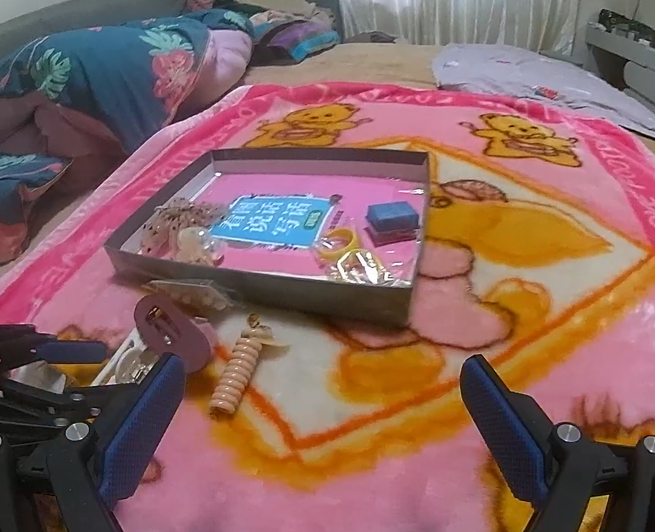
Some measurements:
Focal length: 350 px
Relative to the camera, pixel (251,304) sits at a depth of 27.9cm.
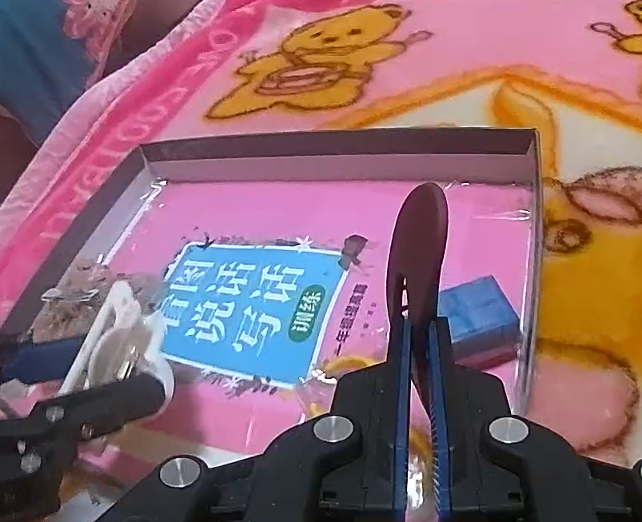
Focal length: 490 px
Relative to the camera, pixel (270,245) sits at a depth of 29.7cm.
